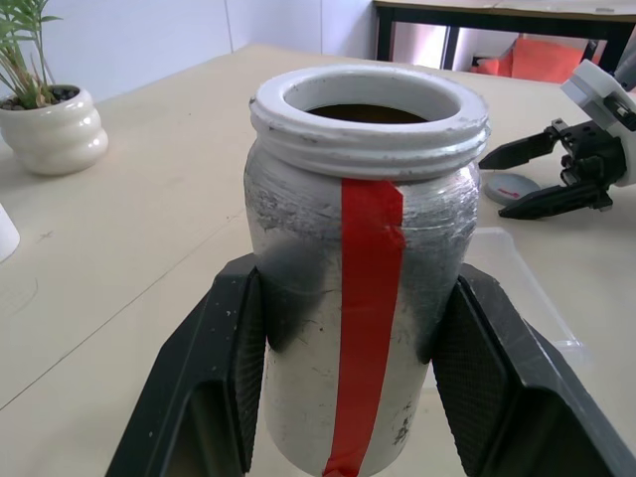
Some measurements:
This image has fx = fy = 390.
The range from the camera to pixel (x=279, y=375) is 0.087 m.
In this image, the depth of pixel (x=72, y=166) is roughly 0.466 m.
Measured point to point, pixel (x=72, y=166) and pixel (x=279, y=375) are 0.491 m apart.
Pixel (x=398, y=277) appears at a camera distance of 0.064 m.
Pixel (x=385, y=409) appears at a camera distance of 0.085 m.
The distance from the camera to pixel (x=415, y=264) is 0.064 m.
